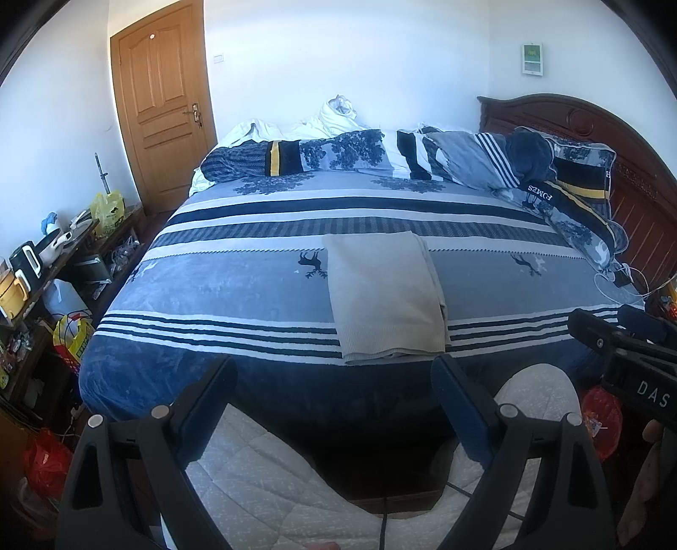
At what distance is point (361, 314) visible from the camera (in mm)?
453

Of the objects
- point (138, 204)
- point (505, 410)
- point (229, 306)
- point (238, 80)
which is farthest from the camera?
point (138, 204)

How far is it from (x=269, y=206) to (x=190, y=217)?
1.086 ft

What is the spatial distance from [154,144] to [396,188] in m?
2.17

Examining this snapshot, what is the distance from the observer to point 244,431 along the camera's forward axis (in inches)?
11.66

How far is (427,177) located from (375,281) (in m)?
0.81

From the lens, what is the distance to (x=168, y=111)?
1.51 metres

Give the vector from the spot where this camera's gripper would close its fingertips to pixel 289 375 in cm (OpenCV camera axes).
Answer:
(-7.5, 11.8, 27.9)

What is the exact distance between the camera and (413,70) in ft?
4.84

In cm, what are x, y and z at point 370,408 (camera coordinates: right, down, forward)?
(6.0, 20.9, 40.1)

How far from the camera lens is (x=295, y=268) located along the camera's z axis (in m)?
0.61

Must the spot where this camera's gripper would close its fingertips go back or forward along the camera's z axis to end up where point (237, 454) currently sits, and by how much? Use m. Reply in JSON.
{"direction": "forward", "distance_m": 0.119}

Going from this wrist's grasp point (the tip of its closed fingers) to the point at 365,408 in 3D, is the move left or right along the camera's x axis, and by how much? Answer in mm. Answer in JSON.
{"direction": "right", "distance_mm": 52}

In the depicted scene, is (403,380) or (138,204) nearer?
(403,380)

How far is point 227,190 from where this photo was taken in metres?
1.06

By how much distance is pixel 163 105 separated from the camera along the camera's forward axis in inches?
57.52

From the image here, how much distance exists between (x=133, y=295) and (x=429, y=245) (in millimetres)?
828

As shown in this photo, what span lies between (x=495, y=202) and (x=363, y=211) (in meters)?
0.61

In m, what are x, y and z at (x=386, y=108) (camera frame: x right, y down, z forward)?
(0.406, -1.388, 1.707)

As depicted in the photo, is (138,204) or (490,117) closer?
(490,117)

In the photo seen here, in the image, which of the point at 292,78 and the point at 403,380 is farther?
the point at 292,78

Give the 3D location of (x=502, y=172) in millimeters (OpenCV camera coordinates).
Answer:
(695, -460, 845)

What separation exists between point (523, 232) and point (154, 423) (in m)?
1.03

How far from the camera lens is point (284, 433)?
14.91 inches

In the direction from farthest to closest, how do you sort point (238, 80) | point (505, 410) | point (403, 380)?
point (238, 80), point (403, 380), point (505, 410)

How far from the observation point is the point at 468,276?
0.58 m

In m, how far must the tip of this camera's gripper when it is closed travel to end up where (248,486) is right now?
0.22
